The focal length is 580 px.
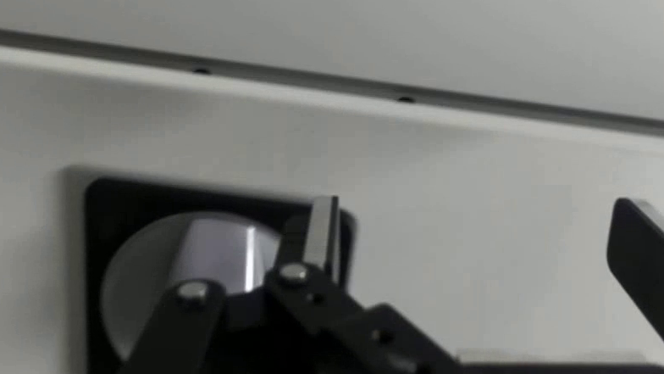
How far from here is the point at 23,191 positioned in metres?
0.191

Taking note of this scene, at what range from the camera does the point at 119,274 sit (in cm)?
19.8

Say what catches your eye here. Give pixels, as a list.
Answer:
- round silver turn handle (215, 253)

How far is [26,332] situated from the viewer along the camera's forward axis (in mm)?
217

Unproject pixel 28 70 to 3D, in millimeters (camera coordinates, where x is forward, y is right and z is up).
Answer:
(172, -88, 34)

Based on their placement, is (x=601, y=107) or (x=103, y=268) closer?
(x=103, y=268)

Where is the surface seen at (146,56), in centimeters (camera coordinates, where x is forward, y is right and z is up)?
(40.6, -12.9, 9.1)

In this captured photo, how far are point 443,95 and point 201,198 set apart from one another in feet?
0.831

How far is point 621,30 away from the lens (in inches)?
15.47

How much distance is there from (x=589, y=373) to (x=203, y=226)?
128 mm

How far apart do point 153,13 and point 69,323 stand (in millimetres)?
256

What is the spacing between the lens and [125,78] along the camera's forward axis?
0.563 feet

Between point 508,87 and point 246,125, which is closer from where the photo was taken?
point 246,125

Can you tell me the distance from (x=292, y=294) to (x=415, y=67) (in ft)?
1.022

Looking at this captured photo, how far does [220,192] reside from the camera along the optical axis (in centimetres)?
18.6

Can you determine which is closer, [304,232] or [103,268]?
[304,232]

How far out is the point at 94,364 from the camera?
21.7 centimetres

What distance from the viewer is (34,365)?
0.222 m
